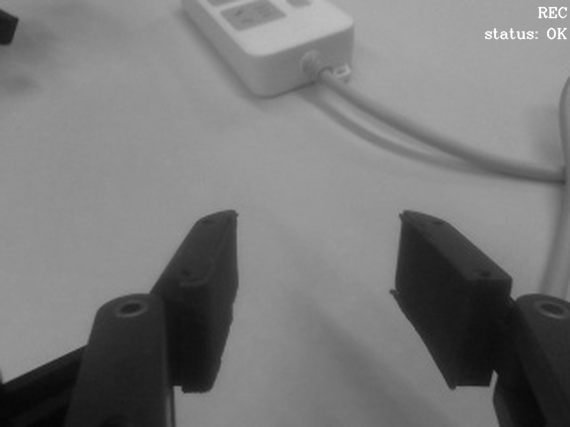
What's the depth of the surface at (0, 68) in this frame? The surface at (0, 68) is at a depth of 0.283 meters.
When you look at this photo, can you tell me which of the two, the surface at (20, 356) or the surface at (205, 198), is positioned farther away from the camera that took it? Of the surface at (20, 356) and the surface at (205, 198), the one sitting further away is the surface at (205, 198).
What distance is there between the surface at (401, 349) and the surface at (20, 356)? The Euclidean distance from the surface at (401, 349) to the surface at (20, 356) measures 0.143 meters.
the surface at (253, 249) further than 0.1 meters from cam Yes
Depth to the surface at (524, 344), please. From the viewpoint of this photo, the surface at (524, 344) is 0.063 meters away.
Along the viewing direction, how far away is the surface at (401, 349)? In this image, the depth of the surface at (401, 349) is roughly 0.139 meters.
